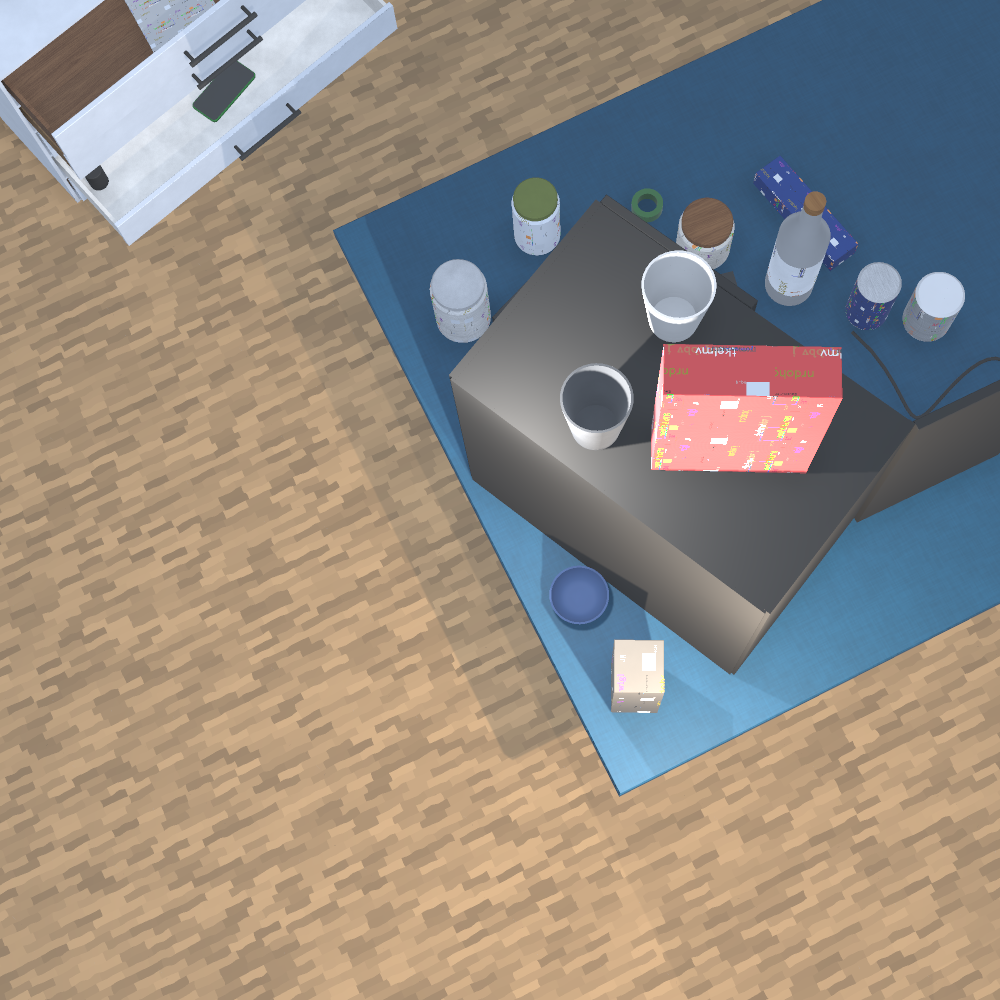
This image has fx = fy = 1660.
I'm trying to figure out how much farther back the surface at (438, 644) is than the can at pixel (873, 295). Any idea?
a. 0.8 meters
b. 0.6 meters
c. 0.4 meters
a.
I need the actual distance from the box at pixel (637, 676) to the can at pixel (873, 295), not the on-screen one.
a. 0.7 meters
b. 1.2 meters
a.
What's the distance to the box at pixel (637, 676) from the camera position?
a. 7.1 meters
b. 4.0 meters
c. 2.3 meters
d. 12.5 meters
c.
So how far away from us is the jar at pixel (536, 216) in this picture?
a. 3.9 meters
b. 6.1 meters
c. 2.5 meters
c.
